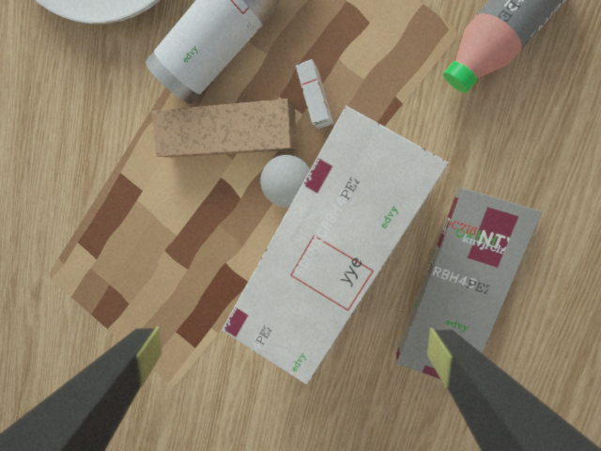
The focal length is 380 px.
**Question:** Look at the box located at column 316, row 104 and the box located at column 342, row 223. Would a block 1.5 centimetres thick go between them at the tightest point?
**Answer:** Yes

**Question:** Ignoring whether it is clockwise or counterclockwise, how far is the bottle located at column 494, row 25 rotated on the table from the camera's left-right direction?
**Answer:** Approx. 50 degrees

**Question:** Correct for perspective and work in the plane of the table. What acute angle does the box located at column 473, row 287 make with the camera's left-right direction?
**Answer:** Approx. 73 degrees

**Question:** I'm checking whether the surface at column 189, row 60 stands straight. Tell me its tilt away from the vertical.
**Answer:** Approx. 61 degrees

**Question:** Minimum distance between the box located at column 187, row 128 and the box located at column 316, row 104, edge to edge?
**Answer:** Approx. 1.9 centimetres

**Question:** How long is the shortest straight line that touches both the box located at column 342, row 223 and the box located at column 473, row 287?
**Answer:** Approx. 4.3 centimetres

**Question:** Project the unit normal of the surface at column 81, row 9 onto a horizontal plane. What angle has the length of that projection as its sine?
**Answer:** Approx. 30 degrees

